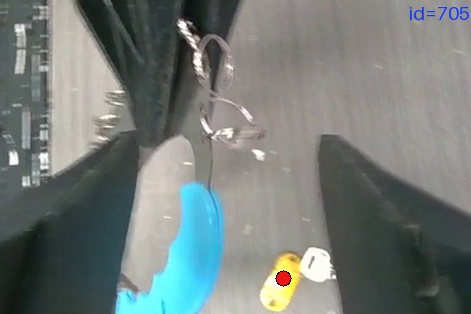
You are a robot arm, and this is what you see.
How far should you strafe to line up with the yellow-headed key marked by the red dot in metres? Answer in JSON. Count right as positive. {"right_m": 0.042}
